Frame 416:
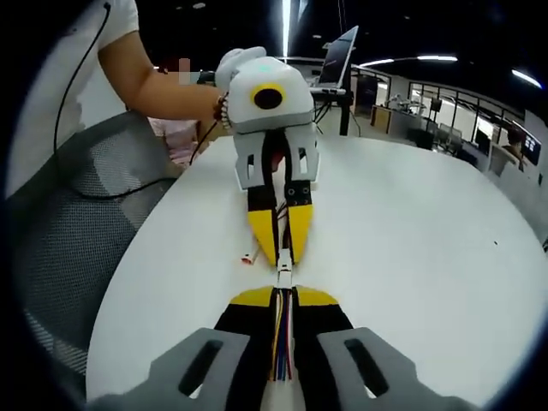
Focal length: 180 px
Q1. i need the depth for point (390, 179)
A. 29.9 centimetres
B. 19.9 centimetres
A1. A. 29.9 centimetres

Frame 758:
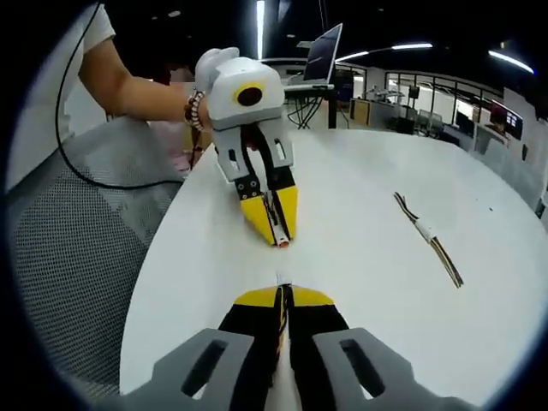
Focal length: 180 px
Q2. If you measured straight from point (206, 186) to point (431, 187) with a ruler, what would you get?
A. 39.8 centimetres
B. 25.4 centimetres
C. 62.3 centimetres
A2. A. 39.8 centimetres

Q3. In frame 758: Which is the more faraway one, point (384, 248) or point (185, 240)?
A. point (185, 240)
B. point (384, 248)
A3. A. point (185, 240)

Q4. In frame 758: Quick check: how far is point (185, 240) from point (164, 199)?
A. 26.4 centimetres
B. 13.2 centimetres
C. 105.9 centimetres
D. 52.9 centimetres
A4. B. 13.2 centimetres

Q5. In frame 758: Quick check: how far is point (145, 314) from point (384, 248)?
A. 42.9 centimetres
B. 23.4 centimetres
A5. B. 23.4 centimetres

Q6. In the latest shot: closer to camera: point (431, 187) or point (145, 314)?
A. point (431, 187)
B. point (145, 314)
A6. B. point (145, 314)

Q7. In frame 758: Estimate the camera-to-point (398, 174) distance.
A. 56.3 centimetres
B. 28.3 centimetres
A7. B. 28.3 centimetres

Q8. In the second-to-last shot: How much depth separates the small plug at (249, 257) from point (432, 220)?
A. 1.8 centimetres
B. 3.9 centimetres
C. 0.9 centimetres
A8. B. 3.9 centimetres

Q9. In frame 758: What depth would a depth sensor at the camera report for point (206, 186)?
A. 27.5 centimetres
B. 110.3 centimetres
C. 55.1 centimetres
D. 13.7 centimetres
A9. A. 27.5 centimetres

